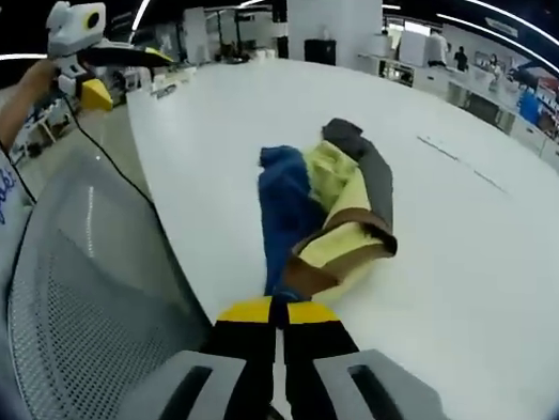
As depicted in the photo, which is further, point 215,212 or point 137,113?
point 137,113

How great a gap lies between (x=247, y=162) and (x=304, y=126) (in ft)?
0.631

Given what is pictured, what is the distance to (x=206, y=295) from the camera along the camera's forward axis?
22.5 cm

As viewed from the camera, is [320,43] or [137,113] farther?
[320,43]

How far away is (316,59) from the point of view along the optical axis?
234.6cm

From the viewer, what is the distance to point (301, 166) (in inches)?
12.51

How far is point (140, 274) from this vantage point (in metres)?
0.236

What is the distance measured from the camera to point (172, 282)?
239mm

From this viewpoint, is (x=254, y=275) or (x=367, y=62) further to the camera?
(x=367, y=62)

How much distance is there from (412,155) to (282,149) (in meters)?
0.277

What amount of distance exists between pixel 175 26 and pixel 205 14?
93.3 centimetres

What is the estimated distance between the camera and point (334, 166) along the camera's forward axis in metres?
0.314

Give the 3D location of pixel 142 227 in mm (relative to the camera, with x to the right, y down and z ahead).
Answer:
(-204, 28, 294)

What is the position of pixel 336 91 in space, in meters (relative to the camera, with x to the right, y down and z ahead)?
(0.210, -0.437, 0.738)

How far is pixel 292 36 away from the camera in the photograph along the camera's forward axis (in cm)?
265.4

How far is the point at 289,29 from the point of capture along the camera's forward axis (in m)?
2.605

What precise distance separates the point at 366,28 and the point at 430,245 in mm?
3309

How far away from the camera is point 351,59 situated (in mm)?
2369

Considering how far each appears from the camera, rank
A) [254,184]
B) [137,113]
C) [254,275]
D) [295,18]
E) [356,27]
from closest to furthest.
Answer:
1. [254,275]
2. [254,184]
3. [137,113]
4. [356,27]
5. [295,18]

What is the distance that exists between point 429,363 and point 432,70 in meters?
2.650

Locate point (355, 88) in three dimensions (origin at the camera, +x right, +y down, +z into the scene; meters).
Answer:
(0.307, -0.488, 0.781)

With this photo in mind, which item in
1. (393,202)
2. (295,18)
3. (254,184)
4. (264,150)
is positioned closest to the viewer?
(393,202)

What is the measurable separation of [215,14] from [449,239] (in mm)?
7418
